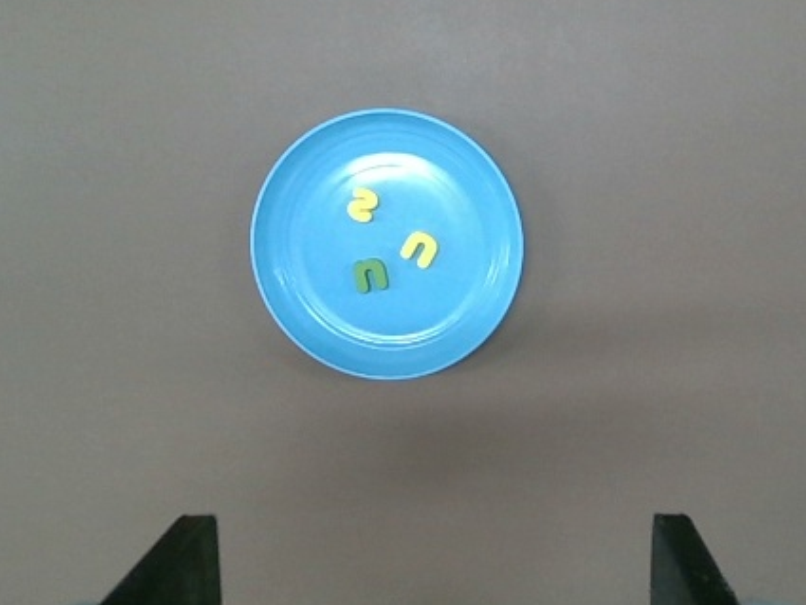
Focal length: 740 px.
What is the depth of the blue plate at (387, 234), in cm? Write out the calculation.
Real span ≈ 19.7 cm
Opposite edges: (251, 244), (522, 244)
Apparent span = 522 - 251 = 271 px
Distance = focal length * real span / apparent span = 740 * 19.7 / 271 = 53.8 cm
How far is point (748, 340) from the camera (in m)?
0.564
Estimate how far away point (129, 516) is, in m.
0.579
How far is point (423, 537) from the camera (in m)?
0.581
